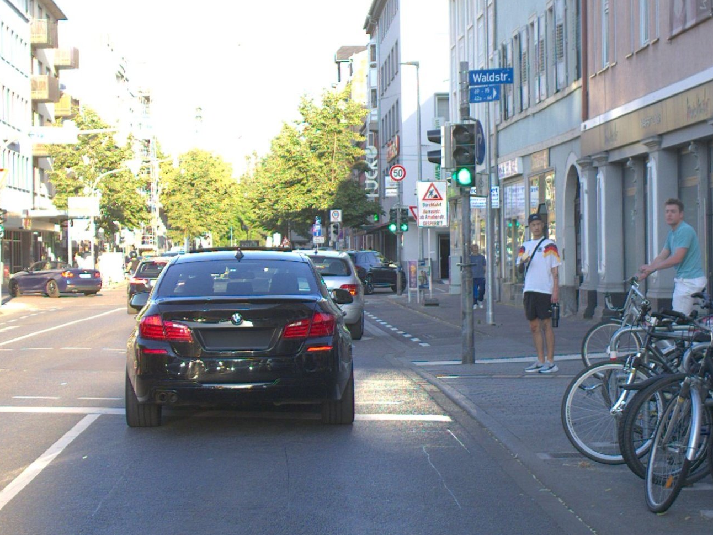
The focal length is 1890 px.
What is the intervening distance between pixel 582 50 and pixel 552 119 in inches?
218

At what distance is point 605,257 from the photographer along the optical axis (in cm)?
3799

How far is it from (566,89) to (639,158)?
374 inches

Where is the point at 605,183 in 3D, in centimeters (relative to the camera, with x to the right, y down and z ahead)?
(498, -167, 3798)

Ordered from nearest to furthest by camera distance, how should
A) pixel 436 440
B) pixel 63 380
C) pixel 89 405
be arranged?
pixel 436 440 → pixel 89 405 → pixel 63 380

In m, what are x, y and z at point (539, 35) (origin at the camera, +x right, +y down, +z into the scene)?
(4.60, -5.77, 47.46)

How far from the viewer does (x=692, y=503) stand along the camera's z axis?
407 inches

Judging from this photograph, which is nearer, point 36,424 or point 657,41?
point 36,424

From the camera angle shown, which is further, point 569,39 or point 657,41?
point 569,39

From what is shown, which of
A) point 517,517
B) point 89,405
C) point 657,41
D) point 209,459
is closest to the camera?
point 517,517

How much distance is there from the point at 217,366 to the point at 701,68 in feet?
54.5

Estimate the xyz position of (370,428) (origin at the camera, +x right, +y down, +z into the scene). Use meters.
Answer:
(0.11, 1.31, 15.53)

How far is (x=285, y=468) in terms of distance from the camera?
12956 mm

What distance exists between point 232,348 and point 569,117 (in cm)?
2942

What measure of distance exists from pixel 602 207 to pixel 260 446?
80.8 feet

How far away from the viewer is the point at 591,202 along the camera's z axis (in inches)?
1649

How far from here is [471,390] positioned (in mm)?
19352

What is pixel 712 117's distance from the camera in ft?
93.1

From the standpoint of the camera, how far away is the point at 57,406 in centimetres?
1786

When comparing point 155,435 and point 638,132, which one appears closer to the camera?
point 155,435

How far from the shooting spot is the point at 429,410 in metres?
17.1

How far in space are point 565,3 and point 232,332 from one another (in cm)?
3076

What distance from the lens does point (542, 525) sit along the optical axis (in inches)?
404
